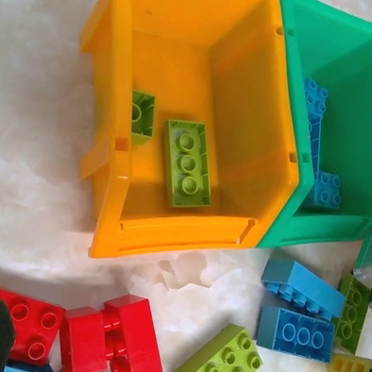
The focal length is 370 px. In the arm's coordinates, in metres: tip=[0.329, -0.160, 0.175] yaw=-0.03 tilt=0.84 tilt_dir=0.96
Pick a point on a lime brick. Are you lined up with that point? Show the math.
Lime brick: pixel (219, 370)
Spot straight below the gripper: (54, 287)
Error right in the picture ≈ 0.108 m
Error up in the picture ≈ -0.055 m
Picture right, in the arm's axes = (cos(yaw), sin(yaw)) = (cos(-0.03), sin(-0.03)) = (1.000, -0.030)
Picture up, in the arm's axes = (-sin(yaw), cos(yaw)) = (0.030, 1.000)
Move = error right × picture right + error up × picture up = 0.108 × (1.000, -0.030) + (-0.055) × (0.030, 1.000) = (0.106, -0.058) m
Goal = tip + move = (0.329, -0.160) + (0.106, -0.058) = (0.435, -0.218) m
Length of the move = √(0.106² + (-0.058)²) = 0.121 m
Lined up (within 0.02 m)? 0.121 ≥ 0.02, so no
